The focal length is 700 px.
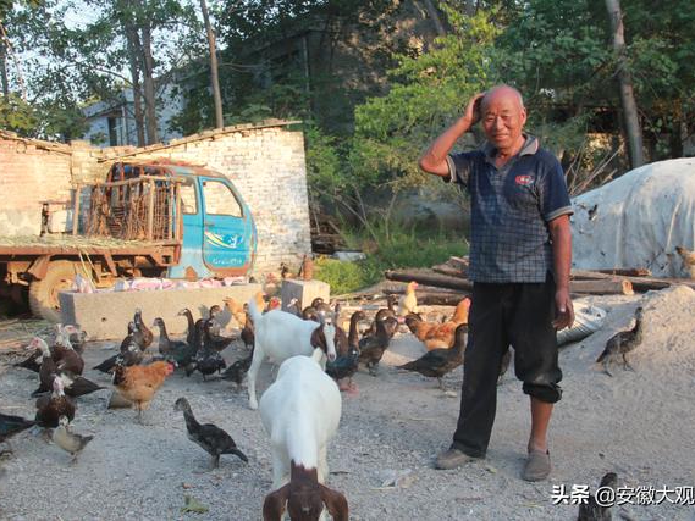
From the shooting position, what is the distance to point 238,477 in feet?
15.4

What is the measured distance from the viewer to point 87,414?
6418 millimetres

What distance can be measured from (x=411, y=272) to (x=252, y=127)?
6742 millimetres

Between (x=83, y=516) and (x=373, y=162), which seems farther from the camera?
(x=373, y=162)

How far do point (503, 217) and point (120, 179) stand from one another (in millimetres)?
10266

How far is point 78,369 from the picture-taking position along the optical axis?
23.1 ft

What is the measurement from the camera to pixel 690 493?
160 inches

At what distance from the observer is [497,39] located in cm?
1765

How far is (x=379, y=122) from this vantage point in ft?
55.0

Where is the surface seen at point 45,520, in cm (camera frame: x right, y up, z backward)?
(-177, -153, -406)

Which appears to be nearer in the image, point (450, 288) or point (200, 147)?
point (450, 288)

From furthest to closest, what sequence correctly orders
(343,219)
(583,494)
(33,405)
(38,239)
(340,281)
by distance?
(343,219) > (340,281) > (38,239) > (33,405) > (583,494)

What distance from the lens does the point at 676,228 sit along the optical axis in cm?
1097

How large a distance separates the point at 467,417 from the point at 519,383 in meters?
2.48

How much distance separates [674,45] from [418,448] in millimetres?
15733

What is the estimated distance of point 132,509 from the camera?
4165 mm

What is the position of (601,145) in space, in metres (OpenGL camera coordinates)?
(7.34, 3.32, -20.18)

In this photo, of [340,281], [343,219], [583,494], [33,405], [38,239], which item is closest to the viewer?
[583,494]

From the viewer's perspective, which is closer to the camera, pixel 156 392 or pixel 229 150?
pixel 156 392

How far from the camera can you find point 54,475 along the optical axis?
481cm

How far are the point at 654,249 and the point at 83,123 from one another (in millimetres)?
17219

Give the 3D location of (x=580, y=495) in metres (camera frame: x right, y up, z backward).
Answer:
(1.35, -1.36, -4.04)

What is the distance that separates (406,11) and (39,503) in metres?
22.2
